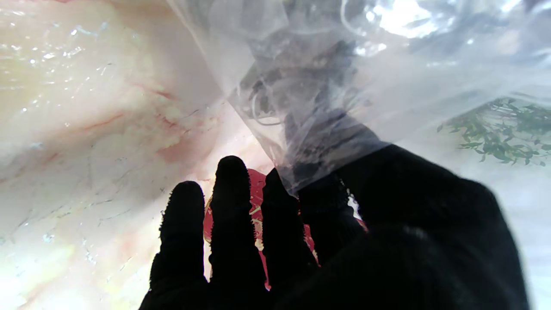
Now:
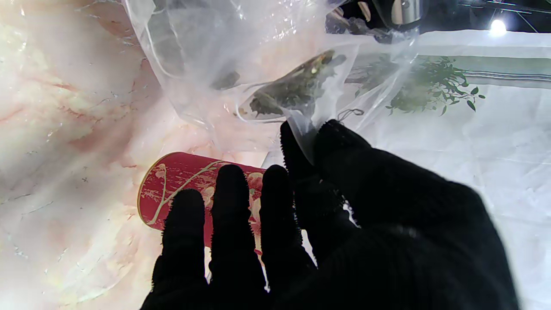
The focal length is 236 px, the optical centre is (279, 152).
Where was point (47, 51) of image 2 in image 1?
[156, 57]
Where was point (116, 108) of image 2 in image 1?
[205, 120]
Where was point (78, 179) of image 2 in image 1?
[157, 189]
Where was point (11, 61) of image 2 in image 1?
[123, 65]
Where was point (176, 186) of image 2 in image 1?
hidden
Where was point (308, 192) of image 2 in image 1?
on the gripper
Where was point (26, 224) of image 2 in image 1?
[101, 230]
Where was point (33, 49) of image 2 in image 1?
[145, 54]
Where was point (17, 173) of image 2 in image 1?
[105, 178]
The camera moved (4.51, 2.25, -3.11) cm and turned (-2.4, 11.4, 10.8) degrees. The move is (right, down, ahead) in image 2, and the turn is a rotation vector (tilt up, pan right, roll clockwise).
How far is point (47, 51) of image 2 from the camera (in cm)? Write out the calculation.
Match in image 1: (156, 57)
Lens distortion: too large to triangulate
Depth by eye ≈ 17.4 cm
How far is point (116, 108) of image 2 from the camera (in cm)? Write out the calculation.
Match in image 1: (205, 120)
Lens distortion: small
With the camera's turn undone = (205, 120) rotated by (2.4, -11.4, -10.8) degrees = (143, 127)
Parallax in x = 143 − 116 = 27 px
Pixels from centre = 143 − 279 = -136 px
Depth = (focal length × move right − pixels from centre × move ahead) / parallax = (236 × 4.51 − (-136) × (-3.11)) / 27 = (1064.36 − 422.96) / 27 = 641.4 / 27 = 23.8 cm
